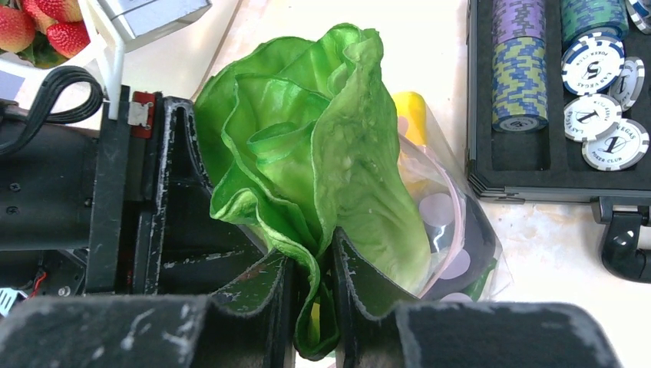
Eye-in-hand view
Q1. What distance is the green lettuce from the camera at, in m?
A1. around 0.121m

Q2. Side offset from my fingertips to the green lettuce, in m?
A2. 0.010m left

